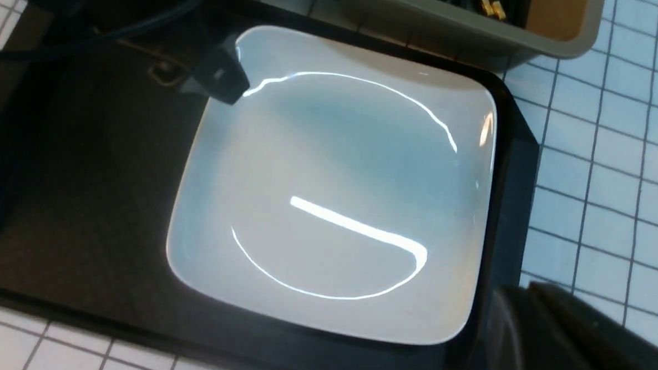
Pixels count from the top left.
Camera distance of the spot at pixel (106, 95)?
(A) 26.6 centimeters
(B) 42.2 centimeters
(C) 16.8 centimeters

(B)

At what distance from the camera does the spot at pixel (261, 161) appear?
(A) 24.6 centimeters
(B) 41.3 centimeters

(B)

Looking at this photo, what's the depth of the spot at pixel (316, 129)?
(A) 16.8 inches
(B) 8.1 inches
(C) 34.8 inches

(A)

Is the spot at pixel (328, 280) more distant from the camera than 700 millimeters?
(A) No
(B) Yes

(A)

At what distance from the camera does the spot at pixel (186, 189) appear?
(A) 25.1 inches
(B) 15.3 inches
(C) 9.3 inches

(B)

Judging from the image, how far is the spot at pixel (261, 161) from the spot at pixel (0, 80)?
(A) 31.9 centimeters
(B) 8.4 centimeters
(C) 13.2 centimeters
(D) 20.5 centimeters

(D)

